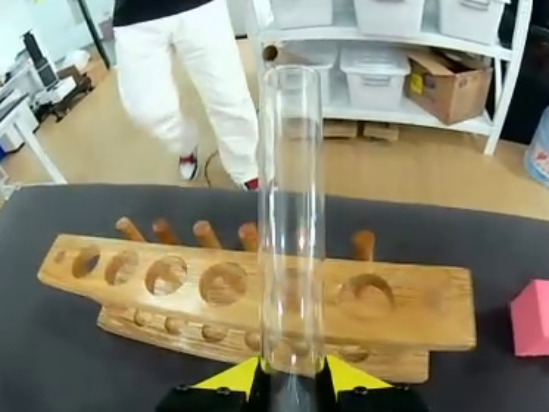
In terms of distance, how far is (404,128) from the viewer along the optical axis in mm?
1515

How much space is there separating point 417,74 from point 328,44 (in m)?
0.486

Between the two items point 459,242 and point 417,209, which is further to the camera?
point 417,209

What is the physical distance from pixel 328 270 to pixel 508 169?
1.591 m

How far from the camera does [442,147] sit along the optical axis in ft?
4.535

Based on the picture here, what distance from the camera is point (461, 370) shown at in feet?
0.494

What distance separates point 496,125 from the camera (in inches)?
46.90

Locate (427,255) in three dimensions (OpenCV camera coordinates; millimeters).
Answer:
(114, 35, 211)

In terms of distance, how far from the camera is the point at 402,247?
0.220 metres

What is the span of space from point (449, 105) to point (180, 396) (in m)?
1.430

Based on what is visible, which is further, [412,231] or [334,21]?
[334,21]

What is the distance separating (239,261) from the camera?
13.5 cm

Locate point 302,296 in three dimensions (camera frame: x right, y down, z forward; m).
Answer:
(0.009, 0.029, 0.098)

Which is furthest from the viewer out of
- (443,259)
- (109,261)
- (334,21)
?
(334,21)

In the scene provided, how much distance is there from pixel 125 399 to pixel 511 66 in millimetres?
1533

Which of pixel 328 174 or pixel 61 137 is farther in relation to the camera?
pixel 61 137

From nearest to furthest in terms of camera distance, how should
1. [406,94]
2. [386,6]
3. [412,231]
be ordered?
[412,231], [386,6], [406,94]

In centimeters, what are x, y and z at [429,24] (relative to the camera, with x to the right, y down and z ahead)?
(62.6, -81.0, 104.9)

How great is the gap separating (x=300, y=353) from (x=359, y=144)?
1489mm

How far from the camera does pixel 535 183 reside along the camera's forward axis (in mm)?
1144

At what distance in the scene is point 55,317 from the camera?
0.229 metres

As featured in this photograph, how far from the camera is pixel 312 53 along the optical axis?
1.417 metres

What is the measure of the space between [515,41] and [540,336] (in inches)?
52.67
